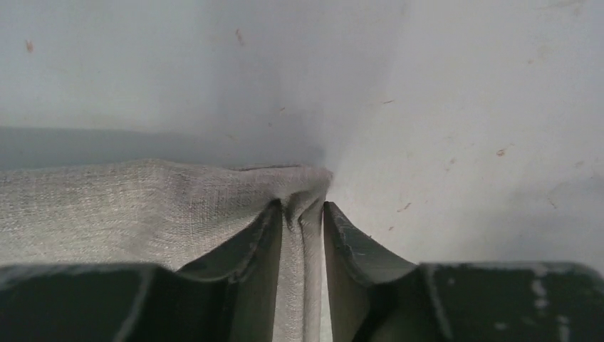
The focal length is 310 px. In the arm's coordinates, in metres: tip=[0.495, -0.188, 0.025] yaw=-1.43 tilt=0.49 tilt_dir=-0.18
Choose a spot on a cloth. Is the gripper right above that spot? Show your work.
Cloth: at (143, 210)
Going straight down, the gripper lands at: (300, 208)
Gap right in the image ≈ -0.070 m
Gap up in the image ≈ 0.008 m
Image right, in the arm's axes = (cos(yaw), sin(yaw)) = (cos(-1.43), sin(-1.43)) = (0.140, -0.990)
Image up, in the arm's axes = (-sin(yaw), cos(yaw)) = (0.990, 0.140)
Move = gap right × image right + gap up × image up = -0.070 × (0.140, -0.990) + 0.008 × (0.990, 0.140) = (-0.002, 0.070) m
New position = tip + move = (0.495, -0.188) + (-0.002, 0.070) = (0.493, -0.118) m
Length of the move = √((-0.002)² + 0.070²) = 0.070 m
Lined up (within 0.02 m)? 0.070 ≥ 0.02, so no
